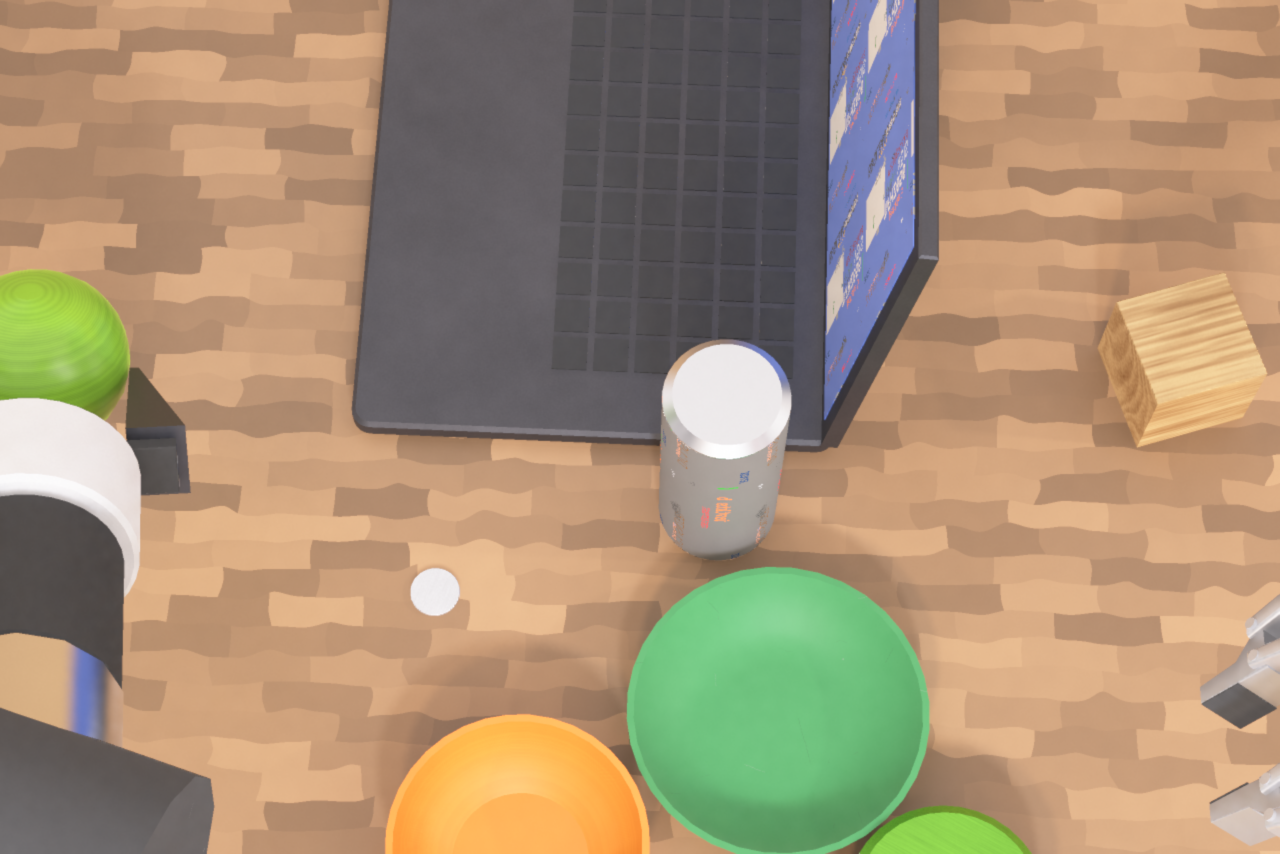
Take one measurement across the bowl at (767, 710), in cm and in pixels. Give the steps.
Real size ≈ 13.0 cm
Endpoints: (627, 710), (929, 710)
Size in the image = 929 - 627 = 302 px
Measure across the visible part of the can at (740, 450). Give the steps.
Real size ≈ 5.1 cm
Endpoints: (661, 447), (783, 452)
Size in the image = √((783 - 661)² + (452 - 447)²) = 122 px
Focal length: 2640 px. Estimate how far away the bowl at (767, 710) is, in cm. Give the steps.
Depth = focal length · real size / size in the image = 2640 · 13.0 / 302 = 113.6 cm
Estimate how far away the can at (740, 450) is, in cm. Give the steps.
Depth = focal length · real size / size in the image = 2640 · 5.1 / 122 = 110.4 cm
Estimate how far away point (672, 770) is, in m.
1.141
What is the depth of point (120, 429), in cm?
121.4
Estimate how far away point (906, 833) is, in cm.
110.9
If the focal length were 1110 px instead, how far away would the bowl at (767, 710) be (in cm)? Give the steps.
Depth = focal length · real size / size in the image = 1110 · 13.0 / 302 = 47.8 cm
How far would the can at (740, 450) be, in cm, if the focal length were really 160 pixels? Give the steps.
Depth = focal length · real size / size in the image = 160 · 5.1 / 122 = 6.7 cm
